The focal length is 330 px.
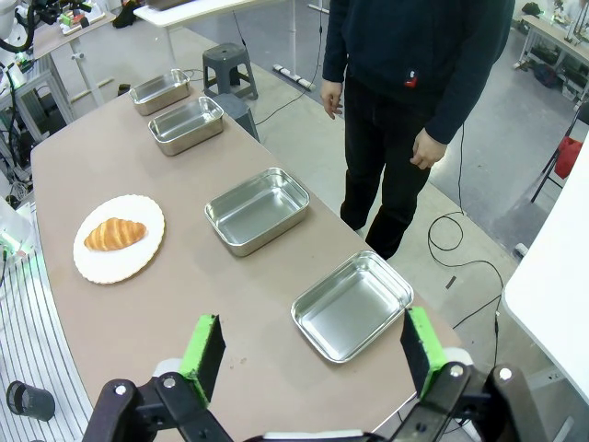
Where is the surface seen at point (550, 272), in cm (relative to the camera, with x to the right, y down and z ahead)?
(57.2, 10.0, 58.6)

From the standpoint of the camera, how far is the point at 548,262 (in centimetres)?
60.1

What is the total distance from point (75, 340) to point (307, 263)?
1.571ft

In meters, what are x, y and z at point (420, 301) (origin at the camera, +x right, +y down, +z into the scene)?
(0.220, 0.131, 0.551)

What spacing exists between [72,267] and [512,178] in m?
2.43

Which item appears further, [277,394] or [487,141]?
[487,141]

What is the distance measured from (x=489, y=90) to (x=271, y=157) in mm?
2874

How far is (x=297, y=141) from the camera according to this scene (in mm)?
2161

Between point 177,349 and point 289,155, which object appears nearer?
point 177,349

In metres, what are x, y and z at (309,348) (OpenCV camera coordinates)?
(0.024, 0.199, 0.523)

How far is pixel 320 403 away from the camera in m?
0.47

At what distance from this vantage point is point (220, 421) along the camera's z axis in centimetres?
45.3

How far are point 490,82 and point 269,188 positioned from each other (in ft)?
10.37

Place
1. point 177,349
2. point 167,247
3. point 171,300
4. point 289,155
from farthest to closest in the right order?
point 289,155 > point 167,247 > point 171,300 > point 177,349

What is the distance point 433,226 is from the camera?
1734 millimetres

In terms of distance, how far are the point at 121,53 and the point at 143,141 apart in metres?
3.31

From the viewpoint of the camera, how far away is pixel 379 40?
2.307 feet

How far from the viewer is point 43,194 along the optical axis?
73.8 centimetres

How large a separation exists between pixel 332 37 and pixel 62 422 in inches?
49.26

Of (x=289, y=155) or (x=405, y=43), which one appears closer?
(x=405, y=43)

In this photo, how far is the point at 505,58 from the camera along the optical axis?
3124 millimetres

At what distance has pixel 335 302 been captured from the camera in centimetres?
56.4

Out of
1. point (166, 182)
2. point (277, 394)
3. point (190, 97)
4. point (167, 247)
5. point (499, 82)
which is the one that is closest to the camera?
point (277, 394)
